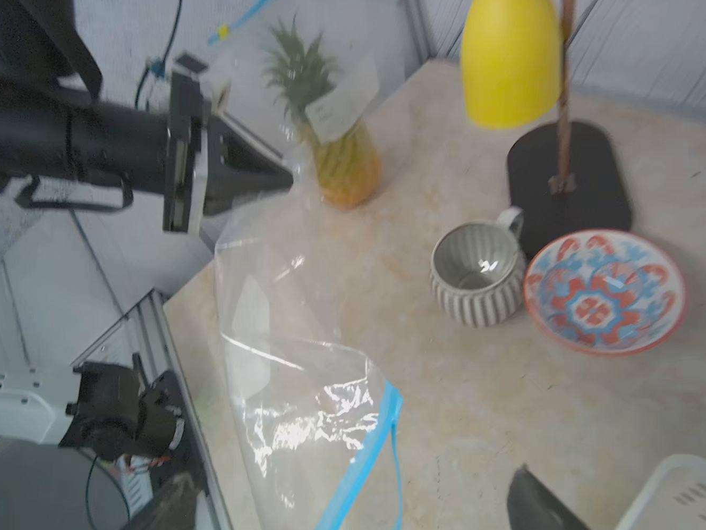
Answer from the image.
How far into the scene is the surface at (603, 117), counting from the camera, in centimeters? About 47.3 centimeters from the camera.
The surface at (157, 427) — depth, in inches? 17.6 inches.
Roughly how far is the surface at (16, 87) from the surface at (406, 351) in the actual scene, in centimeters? It comes to 38.4 centimeters.
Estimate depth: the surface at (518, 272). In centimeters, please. Roughly 35.0 centimeters.
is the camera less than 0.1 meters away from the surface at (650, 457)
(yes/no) no
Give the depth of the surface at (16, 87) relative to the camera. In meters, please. 0.212 meters, roughly.
